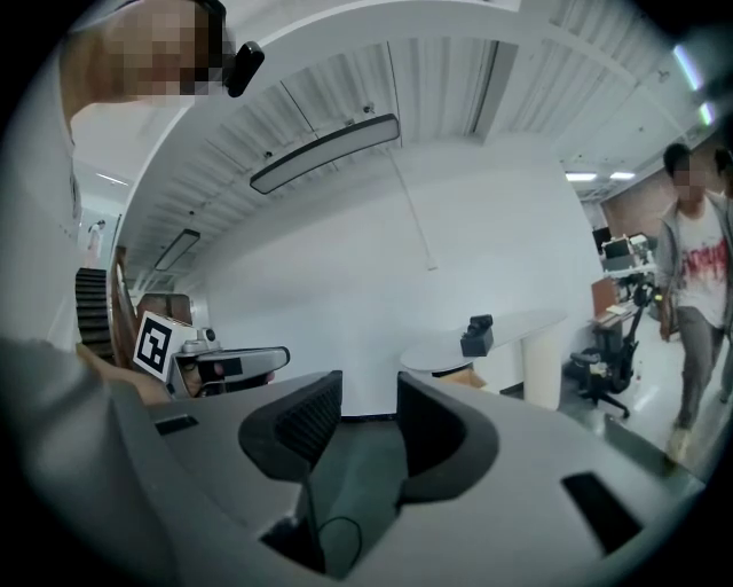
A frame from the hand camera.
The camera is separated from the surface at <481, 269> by 4.2 feet.
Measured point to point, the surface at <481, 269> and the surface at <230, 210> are 8.8 feet apart.
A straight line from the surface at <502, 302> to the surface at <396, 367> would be 3.4 feet long.
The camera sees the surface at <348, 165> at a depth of 5.1 feet.
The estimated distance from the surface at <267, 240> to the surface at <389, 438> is 7.5 feet.
